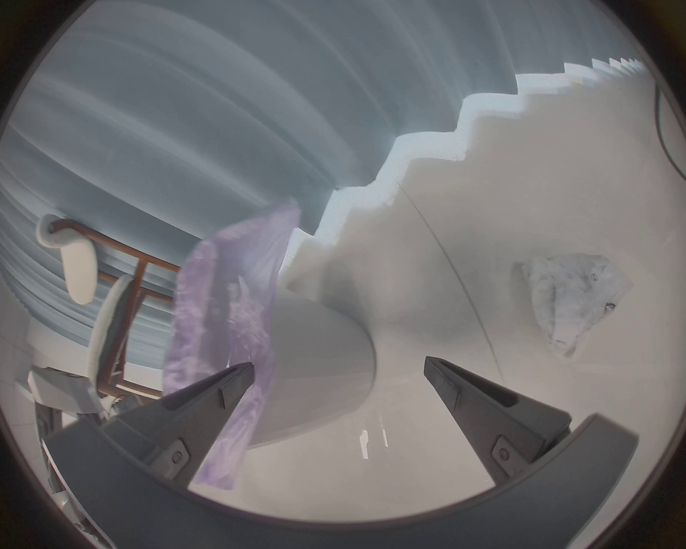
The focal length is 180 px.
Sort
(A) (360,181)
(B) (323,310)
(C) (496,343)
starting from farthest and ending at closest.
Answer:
(A) (360,181)
(B) (323,310)
(C) (496,343)

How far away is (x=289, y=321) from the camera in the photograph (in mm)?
174

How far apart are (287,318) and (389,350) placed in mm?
156

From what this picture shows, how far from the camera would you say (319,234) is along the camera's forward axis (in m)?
0.467

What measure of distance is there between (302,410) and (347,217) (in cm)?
37.9

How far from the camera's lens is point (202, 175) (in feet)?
1.143

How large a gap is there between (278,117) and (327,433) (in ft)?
1.873

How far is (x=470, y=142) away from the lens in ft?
0.851

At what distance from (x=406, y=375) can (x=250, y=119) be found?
0.503 metres

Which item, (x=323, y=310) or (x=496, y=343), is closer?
(x=496, y=343)

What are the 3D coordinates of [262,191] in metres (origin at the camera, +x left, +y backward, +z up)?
(0.158, -0.333, 0.165)

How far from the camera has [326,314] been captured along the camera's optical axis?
244 millimetres

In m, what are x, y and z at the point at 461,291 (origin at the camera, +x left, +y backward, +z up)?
(-0.152, -0.211, -0.021)

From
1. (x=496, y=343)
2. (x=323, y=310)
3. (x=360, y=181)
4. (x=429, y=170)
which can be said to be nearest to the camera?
(x=496, y=343)

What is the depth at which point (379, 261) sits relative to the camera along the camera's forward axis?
0.319 metres

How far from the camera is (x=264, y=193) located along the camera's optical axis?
0.337 metres

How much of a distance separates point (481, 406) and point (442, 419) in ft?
0.585

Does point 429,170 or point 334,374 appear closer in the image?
point 334,374

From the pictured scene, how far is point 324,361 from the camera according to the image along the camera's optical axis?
0.179 m

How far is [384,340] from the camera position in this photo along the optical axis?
10.23 inches

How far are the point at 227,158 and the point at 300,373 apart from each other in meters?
0.361

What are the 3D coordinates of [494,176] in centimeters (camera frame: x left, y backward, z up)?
(-23.8, -21.6, 15.2)
